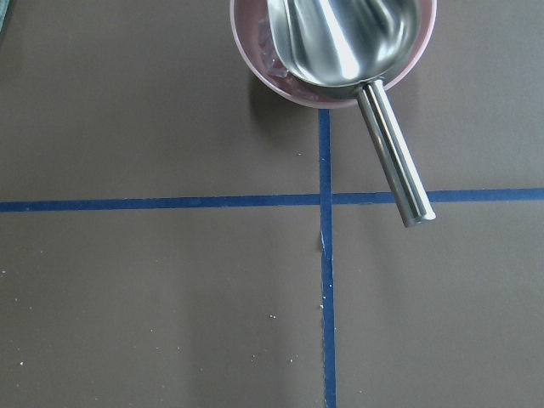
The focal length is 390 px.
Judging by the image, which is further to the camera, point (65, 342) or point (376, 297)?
point (65, 342)

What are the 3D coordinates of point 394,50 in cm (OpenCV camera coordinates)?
(8.2, -10.3, 26.5)

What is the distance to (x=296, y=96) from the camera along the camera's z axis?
29.8 centimetres

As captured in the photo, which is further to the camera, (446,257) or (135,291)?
(135,291)

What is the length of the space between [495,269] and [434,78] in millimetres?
174

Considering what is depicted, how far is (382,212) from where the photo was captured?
34.9cm

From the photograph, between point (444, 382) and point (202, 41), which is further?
point (202, 41)

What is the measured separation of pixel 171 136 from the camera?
371 millimetres

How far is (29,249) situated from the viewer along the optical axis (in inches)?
15.07

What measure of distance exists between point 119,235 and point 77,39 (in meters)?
0.197

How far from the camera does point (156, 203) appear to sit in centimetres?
37.1

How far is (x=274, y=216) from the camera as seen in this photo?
1.178ft

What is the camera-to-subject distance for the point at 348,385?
1.140ft

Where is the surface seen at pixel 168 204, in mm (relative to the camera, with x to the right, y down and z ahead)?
(-98, 2, 370)

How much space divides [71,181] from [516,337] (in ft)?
1.402

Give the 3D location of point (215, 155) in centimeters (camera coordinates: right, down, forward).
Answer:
(-5.4, -4.4, 36.6)

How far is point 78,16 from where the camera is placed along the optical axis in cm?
38.5

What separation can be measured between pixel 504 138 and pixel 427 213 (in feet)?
0.540

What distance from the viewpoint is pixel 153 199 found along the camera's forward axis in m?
0.371

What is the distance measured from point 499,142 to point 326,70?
18.0 centimetres

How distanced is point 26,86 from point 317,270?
336 millimetres
